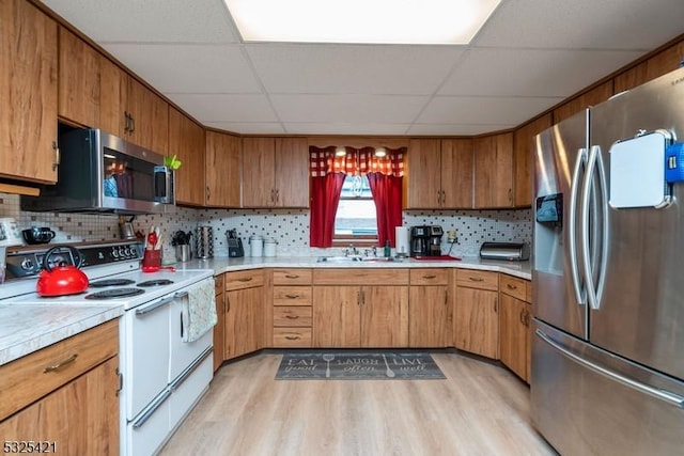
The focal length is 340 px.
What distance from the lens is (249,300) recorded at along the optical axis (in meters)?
2.90

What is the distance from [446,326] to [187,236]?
250 cm

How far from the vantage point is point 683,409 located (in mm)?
1064

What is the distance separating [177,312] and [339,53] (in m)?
1.67

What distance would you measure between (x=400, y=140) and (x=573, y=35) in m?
1.85

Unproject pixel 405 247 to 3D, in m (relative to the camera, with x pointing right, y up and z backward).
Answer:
(0.66, -0.20, -3.51)

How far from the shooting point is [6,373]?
0.91 meters

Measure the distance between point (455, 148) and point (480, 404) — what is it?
2.30 m

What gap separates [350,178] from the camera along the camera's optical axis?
3723 mm

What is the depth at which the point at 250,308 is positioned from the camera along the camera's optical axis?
2904 mm

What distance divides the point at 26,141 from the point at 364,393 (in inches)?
90.3

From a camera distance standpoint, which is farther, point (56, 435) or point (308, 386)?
point (308, 386)

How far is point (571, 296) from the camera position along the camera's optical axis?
1.52 m

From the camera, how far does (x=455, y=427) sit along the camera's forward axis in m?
1.95

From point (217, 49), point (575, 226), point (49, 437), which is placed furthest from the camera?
point (217, 49)

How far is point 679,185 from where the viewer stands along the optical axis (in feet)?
3.54

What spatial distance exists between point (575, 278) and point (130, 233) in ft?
8.72

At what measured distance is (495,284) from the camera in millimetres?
2793

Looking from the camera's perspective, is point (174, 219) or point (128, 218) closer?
point (128, 218)

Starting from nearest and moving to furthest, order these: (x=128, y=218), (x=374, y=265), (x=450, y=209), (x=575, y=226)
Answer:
1. (x=575, y=226)
2. (x=128, y=218)
3. (x=374, y=265)
4. (x=450, y=209)

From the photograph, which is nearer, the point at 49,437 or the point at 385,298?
the point at 49,437

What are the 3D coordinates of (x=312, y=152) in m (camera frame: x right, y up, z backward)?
(-0.31, 0.79, -3.53)

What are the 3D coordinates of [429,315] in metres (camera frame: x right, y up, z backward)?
(0.79, -0.80, -3.06)
